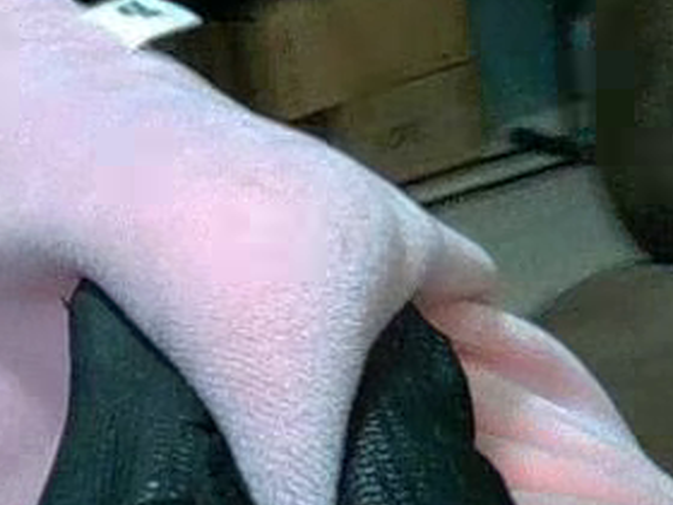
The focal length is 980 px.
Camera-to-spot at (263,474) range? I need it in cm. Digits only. 6.4
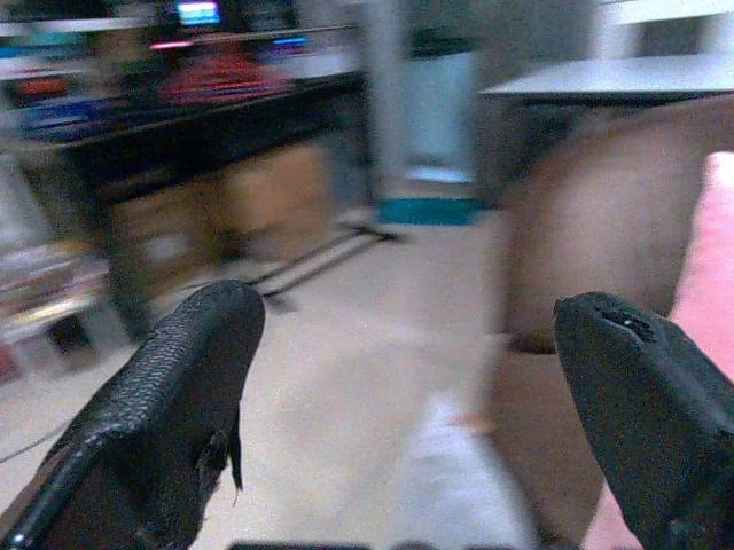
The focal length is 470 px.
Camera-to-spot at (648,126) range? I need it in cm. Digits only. 81.9
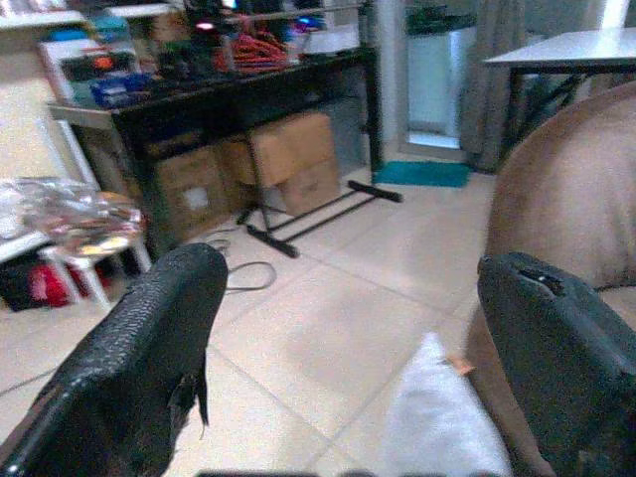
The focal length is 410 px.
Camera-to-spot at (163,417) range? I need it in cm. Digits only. 6.8
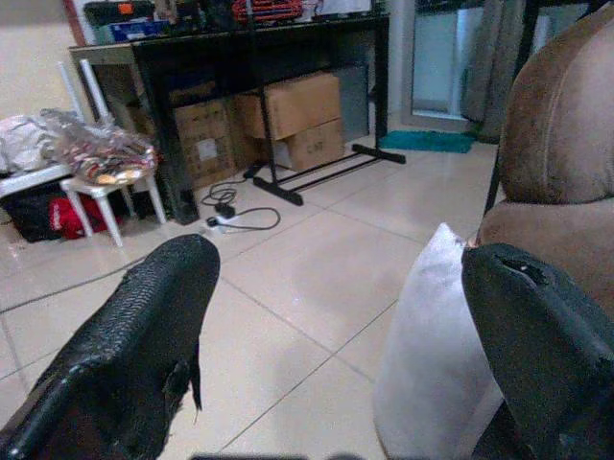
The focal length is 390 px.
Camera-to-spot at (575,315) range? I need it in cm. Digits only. 6.5
